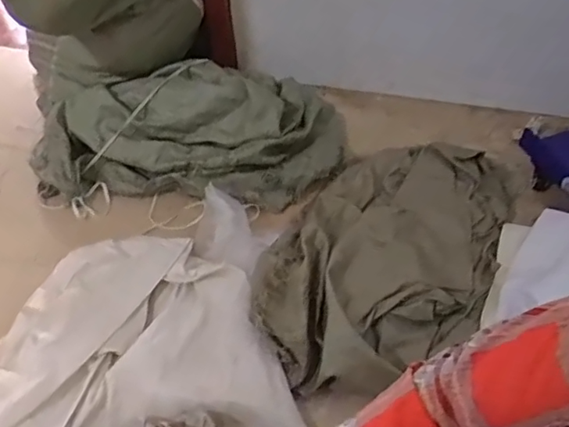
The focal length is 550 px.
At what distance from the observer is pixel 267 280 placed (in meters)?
1.053

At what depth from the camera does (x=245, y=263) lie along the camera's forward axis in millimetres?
1208

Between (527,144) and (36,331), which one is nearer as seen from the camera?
(36,331)

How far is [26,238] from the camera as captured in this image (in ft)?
4.111

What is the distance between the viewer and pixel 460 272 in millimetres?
1170

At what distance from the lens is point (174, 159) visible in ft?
4.353

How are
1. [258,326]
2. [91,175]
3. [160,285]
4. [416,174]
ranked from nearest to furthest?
[258,326] → [160,285] → [416,174] → [91,175]

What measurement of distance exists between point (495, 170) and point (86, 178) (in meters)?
1.006

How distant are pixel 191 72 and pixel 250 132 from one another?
0.834 feet

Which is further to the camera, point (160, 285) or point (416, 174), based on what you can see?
point (416, 174)

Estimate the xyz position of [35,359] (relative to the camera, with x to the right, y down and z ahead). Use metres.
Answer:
(-0.445, 0.260, 0.974)

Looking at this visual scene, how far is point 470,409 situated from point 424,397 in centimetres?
4.2

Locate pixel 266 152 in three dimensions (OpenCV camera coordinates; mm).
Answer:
(-43, -151, 1341)

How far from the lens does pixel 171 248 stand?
1157 mm

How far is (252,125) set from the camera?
1282 mm

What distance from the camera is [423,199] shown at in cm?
119.7

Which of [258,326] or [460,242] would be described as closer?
[258,326]

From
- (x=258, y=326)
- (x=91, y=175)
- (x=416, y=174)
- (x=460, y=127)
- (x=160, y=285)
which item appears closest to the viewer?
(x=258, y=326)

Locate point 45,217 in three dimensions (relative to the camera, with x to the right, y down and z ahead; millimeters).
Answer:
(-558, 8, 1274)

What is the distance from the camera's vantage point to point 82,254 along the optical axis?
3.578ft

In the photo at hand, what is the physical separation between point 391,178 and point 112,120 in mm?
701

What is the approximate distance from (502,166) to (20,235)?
45.66 inches

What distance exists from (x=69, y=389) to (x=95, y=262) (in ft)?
0.803
